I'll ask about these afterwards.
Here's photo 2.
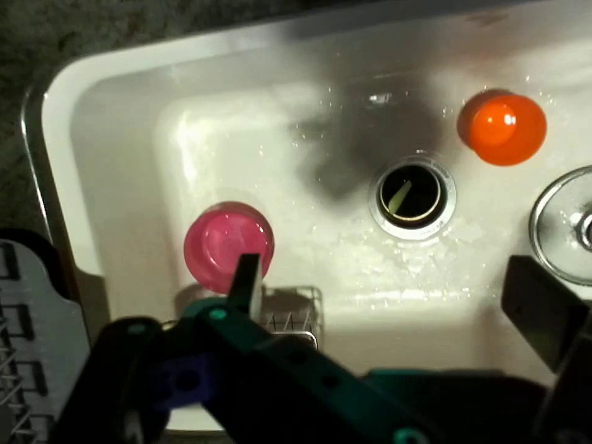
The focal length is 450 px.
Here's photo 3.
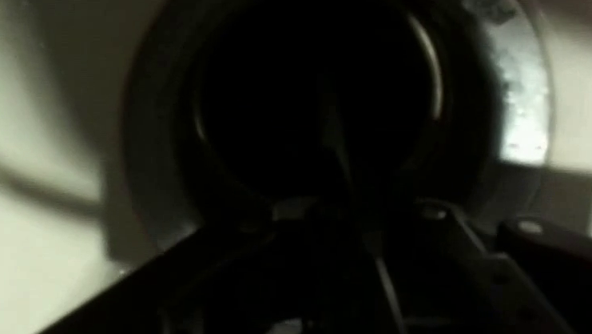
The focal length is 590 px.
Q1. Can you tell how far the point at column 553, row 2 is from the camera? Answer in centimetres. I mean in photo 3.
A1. Approx. 15.1 centimeters.

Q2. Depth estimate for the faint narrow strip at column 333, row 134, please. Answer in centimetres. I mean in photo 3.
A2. Approx. 15.8 centimeters.

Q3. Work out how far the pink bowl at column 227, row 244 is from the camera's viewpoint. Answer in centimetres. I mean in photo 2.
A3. Approx. 64.6 centimeters.

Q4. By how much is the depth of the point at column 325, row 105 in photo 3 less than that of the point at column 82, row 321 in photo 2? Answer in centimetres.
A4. 28.0 centimeters.

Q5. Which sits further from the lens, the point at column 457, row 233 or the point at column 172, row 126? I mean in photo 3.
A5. The point at column 172, row 126.

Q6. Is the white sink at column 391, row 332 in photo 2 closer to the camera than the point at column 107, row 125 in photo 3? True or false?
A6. False.

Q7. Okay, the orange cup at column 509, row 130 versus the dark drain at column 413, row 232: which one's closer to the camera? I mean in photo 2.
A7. The orange cup.

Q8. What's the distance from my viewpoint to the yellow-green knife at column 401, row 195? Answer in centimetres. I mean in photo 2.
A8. Approx. 60.7 centimeters.

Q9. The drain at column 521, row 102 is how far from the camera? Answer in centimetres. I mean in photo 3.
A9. Approx. 16.0 centimeters.

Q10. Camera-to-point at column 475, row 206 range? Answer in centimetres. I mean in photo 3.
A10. Approx. 17.0 centimeters.

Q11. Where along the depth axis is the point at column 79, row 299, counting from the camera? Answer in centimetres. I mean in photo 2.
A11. Approx. 47.3 centimeters.

